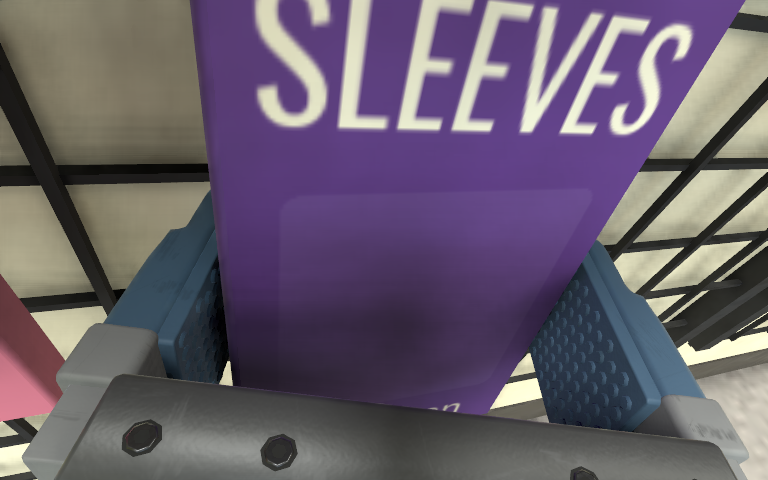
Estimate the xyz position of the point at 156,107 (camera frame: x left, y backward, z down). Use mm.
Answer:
(89, -169, -52)

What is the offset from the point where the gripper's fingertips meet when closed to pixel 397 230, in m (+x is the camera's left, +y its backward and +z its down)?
(0.003, 0.047, -0.008)

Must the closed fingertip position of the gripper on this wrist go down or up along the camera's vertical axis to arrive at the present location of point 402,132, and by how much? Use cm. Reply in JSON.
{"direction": "up", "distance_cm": 2.3}

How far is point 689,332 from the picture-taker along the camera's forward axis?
530 mm

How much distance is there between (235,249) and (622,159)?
0.256 ft

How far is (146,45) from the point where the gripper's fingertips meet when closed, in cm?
11.7

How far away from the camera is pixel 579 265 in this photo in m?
0.110

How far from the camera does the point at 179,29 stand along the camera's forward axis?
0.492 ft

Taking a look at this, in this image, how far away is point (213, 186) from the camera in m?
0.069

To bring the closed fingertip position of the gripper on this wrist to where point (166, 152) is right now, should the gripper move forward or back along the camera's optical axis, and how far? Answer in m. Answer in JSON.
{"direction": "forward", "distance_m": 0.054}

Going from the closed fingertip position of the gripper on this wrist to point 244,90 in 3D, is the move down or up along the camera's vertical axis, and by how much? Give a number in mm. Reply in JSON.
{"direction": "up", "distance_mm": 26}

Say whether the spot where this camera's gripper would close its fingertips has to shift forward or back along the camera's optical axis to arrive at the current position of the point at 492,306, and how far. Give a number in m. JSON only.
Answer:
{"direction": "back", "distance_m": 0.020}

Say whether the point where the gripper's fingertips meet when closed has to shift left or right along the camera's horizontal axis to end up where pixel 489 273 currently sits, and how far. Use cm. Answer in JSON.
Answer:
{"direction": "right", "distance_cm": 1.9}

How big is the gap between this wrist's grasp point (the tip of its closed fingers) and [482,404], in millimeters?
62

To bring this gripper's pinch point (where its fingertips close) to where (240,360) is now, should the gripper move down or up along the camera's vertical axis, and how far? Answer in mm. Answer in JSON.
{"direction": "down", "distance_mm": 21}

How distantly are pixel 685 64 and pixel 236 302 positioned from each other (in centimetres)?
9.4

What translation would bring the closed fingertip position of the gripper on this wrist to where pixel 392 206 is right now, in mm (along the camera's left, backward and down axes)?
(4, 51, -12)

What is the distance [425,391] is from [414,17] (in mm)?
107

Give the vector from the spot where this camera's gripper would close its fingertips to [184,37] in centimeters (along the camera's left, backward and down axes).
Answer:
(7.6, -2.1, -7.7)

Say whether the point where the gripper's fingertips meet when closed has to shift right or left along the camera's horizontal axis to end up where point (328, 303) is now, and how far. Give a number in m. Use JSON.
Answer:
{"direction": "left", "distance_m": 0.017}
